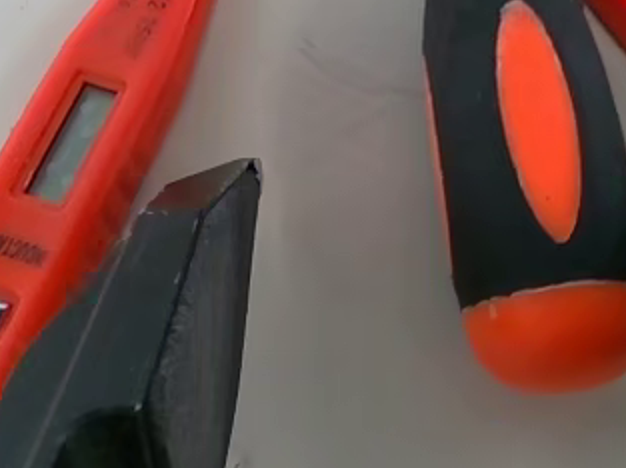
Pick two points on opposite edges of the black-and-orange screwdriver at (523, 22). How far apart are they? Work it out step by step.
Physical span ~ 2.1 cm
Opposite edges: (425, 38), (583, 14)
Span in the image = sqrt((583 - 425)**2 + (38 - 14)**2) = 160 px
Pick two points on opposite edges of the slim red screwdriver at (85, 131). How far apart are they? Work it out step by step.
Physical span ~ 1.8 cm
Opposite edges: (30, 99), (147, 167)
Span in the image = sqrt((147 - 30)**2 + (167 - 99)**2) = 135 px
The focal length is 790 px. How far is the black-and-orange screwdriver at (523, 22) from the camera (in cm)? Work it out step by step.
Depth = focal length * physical span / span in the image = 790 * 2.1 / 160 = 10.4 cm
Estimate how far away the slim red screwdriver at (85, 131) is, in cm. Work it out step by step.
Depth = focal length * physical span / span in the image = 790 * 1.8 / 135 = 10.5 cm
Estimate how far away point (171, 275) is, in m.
0.069
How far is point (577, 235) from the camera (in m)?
0.089
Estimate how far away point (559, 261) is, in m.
0.088
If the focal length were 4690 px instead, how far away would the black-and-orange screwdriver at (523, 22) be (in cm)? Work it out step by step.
Depth = focal length * physical span / span in the image = 4690 * 2.1 / 160 = 61.6 cm
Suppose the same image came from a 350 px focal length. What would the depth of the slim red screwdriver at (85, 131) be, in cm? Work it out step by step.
Depth = focal length * physical span / span in the image = 350 * 1.8 / 135 = 4.7 cm
